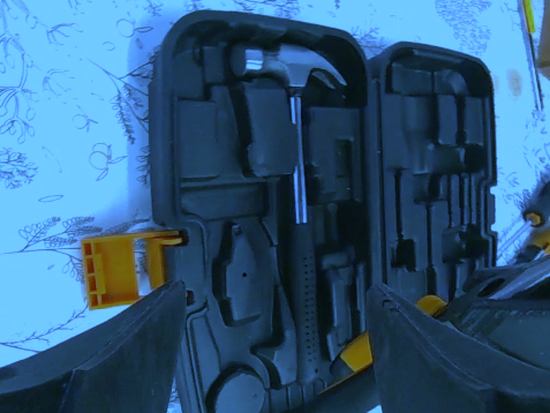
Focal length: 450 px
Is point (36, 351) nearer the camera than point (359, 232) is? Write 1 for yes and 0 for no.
1

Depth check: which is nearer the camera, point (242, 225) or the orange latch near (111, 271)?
orange latch near (111, 271)

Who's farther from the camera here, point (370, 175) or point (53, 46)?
point (370, 175)

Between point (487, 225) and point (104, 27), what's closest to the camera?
point (104, 27)

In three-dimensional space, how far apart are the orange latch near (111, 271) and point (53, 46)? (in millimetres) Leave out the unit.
110

